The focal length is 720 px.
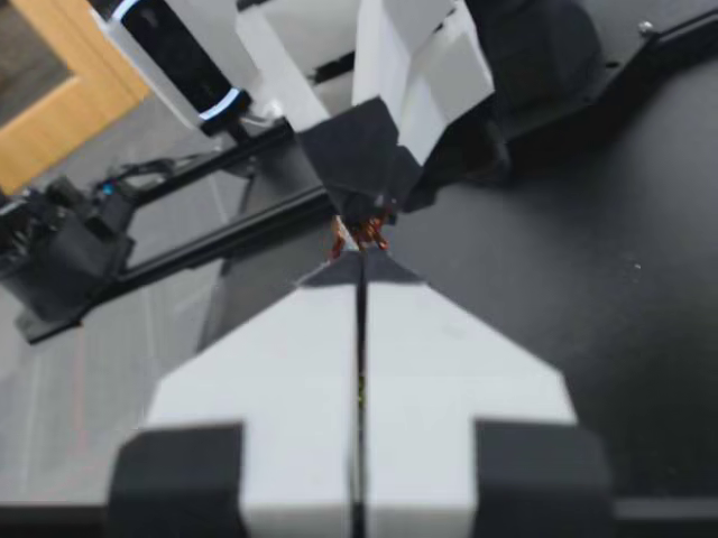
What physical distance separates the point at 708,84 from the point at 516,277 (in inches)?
8.27

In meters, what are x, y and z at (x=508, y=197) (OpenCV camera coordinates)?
(0.118, -0.063, 0.553)

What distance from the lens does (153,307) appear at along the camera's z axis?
2.396 feet

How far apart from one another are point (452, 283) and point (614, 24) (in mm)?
285

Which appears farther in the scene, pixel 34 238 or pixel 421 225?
pixel 34 238

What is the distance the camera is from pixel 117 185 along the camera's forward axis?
87.7 cm

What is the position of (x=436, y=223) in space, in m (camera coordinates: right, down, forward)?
(0.065, -0.045, 0.578)

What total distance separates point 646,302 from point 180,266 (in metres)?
0.471

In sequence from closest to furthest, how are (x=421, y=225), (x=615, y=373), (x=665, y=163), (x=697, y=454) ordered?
1. (x=697, y=454)
2. (x=615, y=373)
3. (x=665, y=163)
4. (x=421, y=225)

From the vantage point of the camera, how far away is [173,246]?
2.609 ft

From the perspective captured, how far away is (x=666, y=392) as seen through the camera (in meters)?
0.371

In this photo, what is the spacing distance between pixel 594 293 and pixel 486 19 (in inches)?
10.06

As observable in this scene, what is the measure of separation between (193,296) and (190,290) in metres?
0.014

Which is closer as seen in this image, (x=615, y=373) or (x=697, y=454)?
(x=697, y=454)

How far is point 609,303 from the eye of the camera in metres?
0.431

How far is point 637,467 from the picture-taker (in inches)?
13.80

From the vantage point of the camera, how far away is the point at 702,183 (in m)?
0.461

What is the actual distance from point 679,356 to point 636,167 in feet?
0.566

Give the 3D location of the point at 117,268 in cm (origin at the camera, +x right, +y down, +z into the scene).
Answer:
(-25.6, -1.2, 76.6)

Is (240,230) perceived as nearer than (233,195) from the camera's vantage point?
Yes

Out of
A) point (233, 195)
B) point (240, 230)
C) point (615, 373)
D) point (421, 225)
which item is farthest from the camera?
point (233, 195)

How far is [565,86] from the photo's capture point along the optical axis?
1.922 feet

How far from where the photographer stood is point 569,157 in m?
0.550
